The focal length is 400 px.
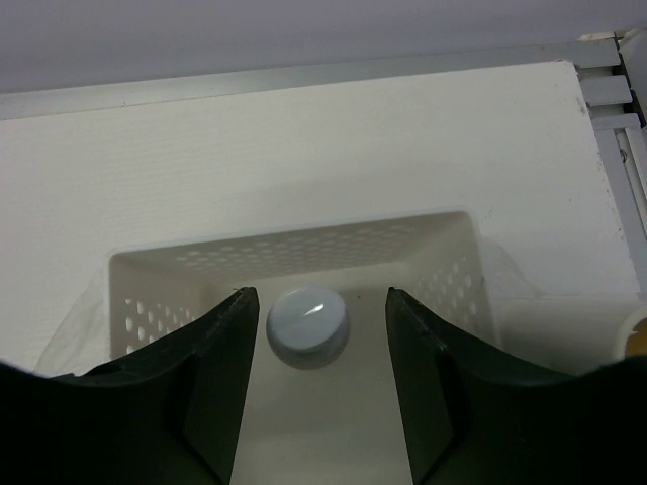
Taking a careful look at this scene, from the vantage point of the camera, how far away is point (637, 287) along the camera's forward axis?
225 millimetres

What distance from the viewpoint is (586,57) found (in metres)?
0.275

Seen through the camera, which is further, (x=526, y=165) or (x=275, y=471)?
(x=526, y=165)

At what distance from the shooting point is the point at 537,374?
69 mm

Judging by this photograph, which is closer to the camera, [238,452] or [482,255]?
[482,255]

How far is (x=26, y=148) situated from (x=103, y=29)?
0.274 ft

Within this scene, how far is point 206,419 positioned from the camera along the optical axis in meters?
0.090

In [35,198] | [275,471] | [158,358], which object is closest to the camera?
[158,358]

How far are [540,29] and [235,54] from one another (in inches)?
8.01

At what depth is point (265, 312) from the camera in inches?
8.44

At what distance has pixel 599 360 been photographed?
0.272 feet

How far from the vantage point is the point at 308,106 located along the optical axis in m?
0.244

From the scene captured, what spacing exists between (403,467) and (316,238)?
0.137 meters

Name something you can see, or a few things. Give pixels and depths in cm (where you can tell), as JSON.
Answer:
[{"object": "white box", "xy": [303, 248], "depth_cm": 15.0}, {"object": "round grey cap", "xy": [308, 323]}]

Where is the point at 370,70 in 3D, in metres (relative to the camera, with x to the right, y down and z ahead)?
(0.034, -0.114, 0.264)

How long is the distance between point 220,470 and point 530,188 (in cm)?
22.1

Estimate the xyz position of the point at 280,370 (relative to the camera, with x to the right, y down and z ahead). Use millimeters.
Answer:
(-21, 68, 208)

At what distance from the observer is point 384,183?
0.768ft
